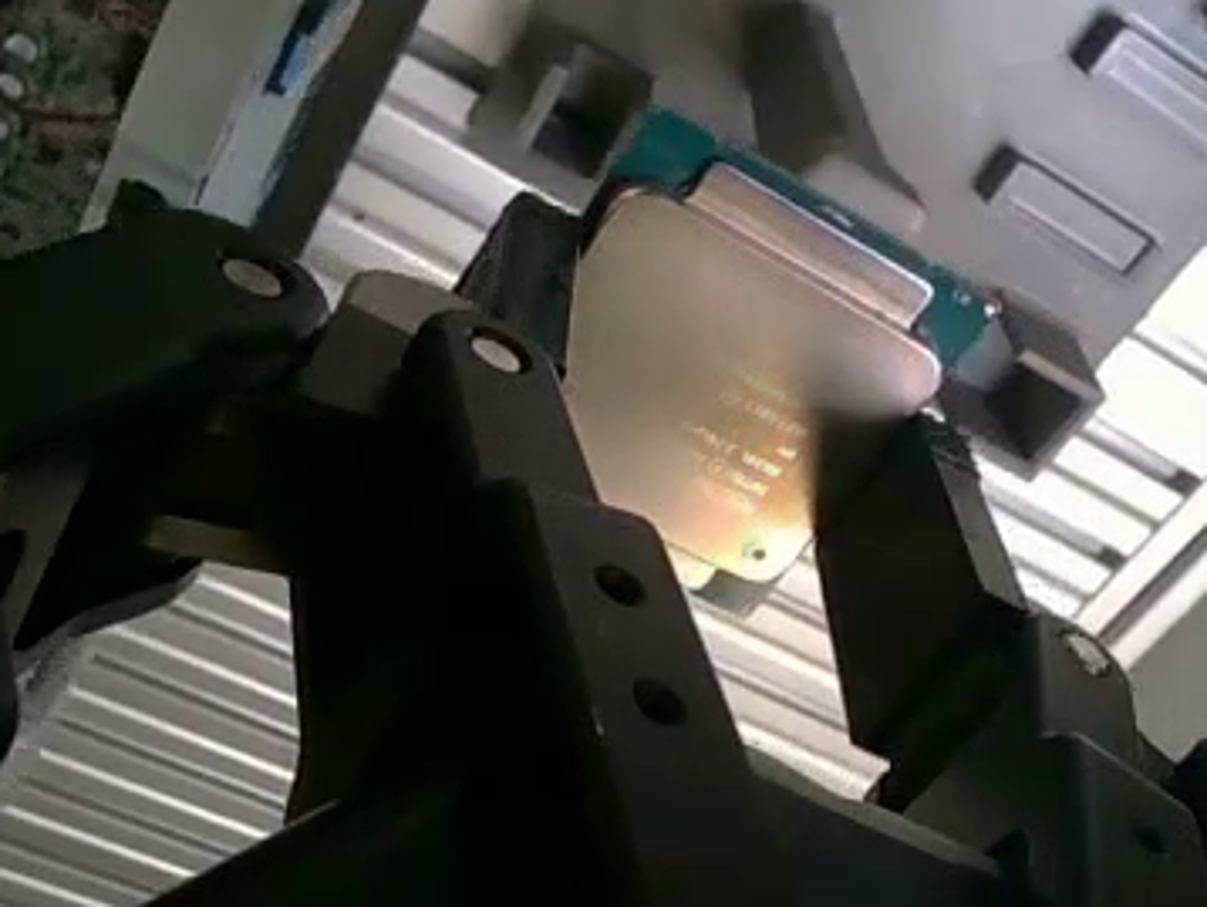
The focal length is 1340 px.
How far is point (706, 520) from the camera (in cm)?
15.5
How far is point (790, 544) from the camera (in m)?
0.16
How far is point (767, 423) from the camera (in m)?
0.15
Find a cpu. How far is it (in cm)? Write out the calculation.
Pixel: (740, 372)
Endpoints: (585, 244), (814, 438)
Span in the image = sqrt((814 - 585)^2 + (438 - 244)^2) = 300 px
Physical span: about 3.4 cm
Depth = focal length * physical span / span in the image = 1340 * 3.4 / 300 = 15.2 cm
